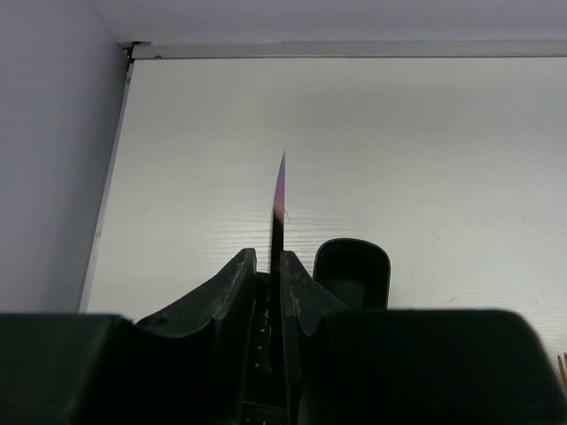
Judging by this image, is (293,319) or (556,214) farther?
(556,214)

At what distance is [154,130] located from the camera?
1.288 ft

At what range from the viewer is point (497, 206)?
33.6 centimetres

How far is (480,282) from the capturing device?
31.7cm

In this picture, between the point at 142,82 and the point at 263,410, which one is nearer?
the point at 263,410

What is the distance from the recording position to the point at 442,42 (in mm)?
397

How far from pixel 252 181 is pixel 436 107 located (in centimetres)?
21.4

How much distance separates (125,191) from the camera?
37.3 cm

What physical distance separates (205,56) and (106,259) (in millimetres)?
264

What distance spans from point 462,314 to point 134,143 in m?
0.411

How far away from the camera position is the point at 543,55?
1.258 ft

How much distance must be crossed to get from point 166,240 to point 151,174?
0.255 ft

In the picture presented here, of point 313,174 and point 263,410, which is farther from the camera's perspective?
point 313,174

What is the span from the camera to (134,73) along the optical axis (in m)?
0.418

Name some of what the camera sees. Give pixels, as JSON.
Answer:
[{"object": "purple knife", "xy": [276, 204]}]

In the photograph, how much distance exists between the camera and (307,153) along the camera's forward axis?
1.210 ft

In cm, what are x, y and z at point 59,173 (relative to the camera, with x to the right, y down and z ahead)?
(-22.5, -4.5, 34.9)

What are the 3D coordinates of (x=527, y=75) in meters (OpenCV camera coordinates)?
(0.271, -0.156, 0.375)
